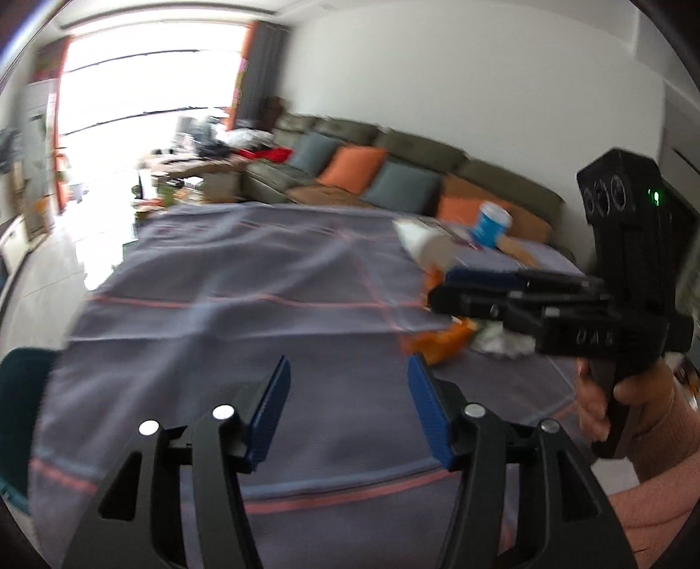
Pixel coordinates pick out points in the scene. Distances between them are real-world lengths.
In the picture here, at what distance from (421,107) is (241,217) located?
2.00 meters

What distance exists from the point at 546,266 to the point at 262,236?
1.823ft

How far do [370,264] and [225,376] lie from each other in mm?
199

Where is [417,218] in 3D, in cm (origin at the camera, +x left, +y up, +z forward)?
(-11.6, 12.6, 44.8)

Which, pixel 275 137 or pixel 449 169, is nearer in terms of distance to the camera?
pixel 449 169

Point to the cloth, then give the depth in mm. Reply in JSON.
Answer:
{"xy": [245, 307], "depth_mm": 195}

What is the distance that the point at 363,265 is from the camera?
0.29m

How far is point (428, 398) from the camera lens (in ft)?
0.28

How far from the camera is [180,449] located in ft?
0.19

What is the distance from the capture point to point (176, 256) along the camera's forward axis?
0.22m

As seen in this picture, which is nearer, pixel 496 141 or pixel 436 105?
pixel 496 141

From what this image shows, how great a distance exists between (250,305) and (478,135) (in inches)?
74.63

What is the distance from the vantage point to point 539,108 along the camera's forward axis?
1.09m

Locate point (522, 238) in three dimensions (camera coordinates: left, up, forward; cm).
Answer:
(-92.7, 28.5, 122.9)

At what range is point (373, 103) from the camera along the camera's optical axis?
76.55 inches

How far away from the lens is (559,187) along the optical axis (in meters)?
1.20

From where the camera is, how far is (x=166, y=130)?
2964 mm

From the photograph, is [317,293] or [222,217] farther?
[222,217]
